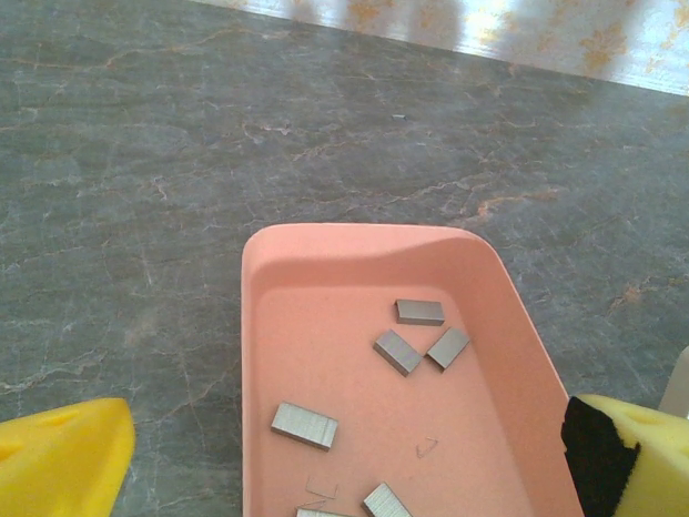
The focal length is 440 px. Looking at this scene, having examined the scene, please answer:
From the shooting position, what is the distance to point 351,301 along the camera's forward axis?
24.4 centimetres

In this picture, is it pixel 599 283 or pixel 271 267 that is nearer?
pixel 271 267

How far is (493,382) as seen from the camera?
0.726 feet

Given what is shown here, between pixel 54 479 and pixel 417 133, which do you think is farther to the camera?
pixel 417 133

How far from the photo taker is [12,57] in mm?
339

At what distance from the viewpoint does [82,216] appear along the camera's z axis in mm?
249

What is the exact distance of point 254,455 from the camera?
0.182 metres

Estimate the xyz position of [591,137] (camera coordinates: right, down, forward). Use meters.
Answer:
(0.247, -0.121, 0.434)

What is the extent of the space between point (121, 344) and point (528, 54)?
1.748 feet

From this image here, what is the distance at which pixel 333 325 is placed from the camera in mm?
231

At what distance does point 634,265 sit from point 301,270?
0.245 meters

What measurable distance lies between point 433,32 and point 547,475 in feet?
1.549

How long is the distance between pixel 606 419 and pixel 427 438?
0.133m

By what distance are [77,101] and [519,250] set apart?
337 millimetres

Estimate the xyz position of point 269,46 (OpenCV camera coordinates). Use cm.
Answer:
(-7.5, -21.1, 43.0)

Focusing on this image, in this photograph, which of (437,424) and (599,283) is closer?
(437,424)

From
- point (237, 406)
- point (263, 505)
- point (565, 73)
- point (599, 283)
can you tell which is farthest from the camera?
point (565, 73)

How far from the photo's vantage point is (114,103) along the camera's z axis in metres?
0.324

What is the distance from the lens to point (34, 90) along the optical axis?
1.038ft

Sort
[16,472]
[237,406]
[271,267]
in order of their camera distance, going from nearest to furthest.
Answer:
1. [16,472]
2. [237,406]
3. [271,267]

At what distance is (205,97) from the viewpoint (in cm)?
35.1

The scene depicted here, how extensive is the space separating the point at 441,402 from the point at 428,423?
1.3 centimetres

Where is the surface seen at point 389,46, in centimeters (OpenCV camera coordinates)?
(5.1, -23.7, 48.5)
